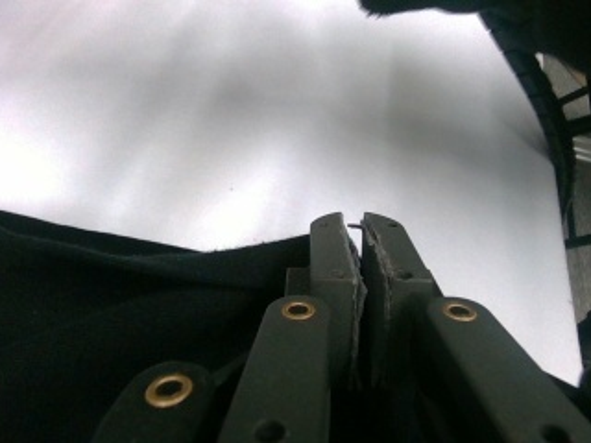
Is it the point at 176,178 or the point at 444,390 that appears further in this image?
the point at 176,178

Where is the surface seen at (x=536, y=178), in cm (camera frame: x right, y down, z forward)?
(12.0, -2.2, 19.2)

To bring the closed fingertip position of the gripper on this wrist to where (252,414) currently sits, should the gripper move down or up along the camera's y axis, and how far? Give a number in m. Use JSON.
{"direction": "down", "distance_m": 0.017}

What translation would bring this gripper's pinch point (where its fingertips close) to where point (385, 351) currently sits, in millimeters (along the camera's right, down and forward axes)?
(3, 20, -30)

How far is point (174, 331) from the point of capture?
0.119m

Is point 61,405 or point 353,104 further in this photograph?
point 353,104

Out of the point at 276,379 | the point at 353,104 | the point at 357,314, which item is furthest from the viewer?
the point at 353,104

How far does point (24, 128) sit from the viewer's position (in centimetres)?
17.6

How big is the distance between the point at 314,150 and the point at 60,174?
10.7 cm

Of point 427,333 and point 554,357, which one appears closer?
point 427,333

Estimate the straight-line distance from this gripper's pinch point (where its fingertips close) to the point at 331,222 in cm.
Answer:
1.5

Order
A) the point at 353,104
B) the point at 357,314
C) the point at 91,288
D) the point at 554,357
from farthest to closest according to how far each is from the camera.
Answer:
the point at 353,104
the point at 554,357
the point at 91,288
the point at 357,314

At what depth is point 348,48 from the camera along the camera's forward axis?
224 millimetres

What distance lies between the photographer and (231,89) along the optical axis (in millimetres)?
199

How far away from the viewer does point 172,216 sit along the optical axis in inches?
6.39

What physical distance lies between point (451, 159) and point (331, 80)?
0.244 ft

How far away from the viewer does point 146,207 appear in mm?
163

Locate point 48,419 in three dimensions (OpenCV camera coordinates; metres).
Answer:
(-0.057, 0.046, 0.096)

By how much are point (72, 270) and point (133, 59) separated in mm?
121

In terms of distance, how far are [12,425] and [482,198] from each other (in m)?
0.185

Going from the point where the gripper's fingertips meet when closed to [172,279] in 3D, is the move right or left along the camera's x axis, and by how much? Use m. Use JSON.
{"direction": "left", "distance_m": 0.056}

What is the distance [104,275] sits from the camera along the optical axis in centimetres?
13.0

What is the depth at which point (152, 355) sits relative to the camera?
112 millimetres

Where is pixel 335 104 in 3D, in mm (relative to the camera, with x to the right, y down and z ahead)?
(20, -59, 202)

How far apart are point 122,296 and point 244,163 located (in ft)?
0.254

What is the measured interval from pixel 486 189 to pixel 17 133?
209 mm

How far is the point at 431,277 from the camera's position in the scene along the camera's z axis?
82mm
